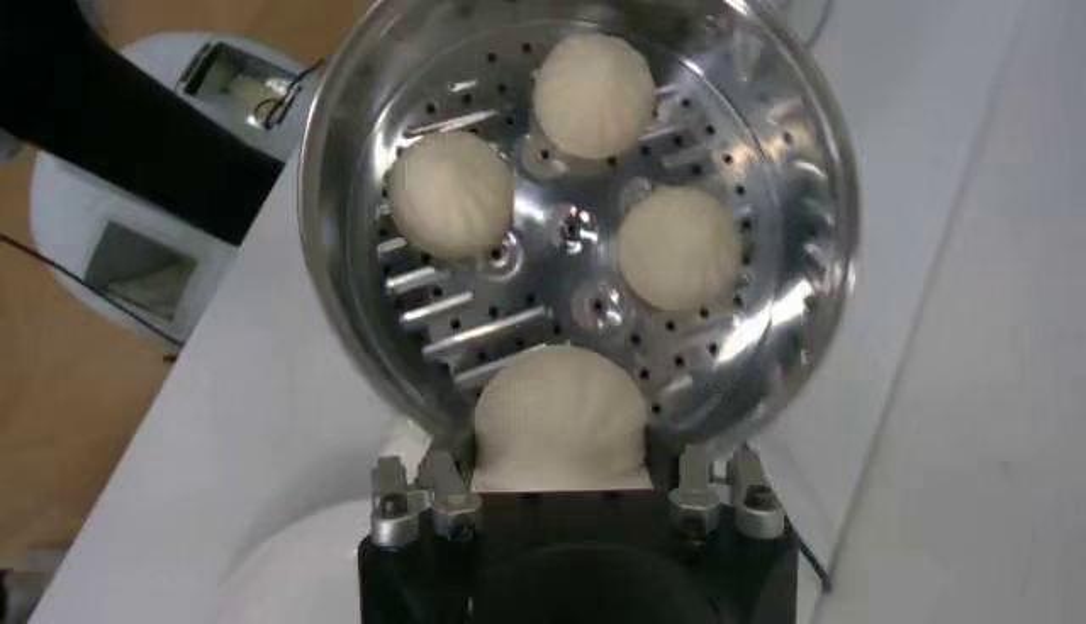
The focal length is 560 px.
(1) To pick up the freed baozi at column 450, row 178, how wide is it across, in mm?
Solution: It measures about 67 mm.
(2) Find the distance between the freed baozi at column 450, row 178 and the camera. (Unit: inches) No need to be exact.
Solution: It's roughly 12 in from the lens.
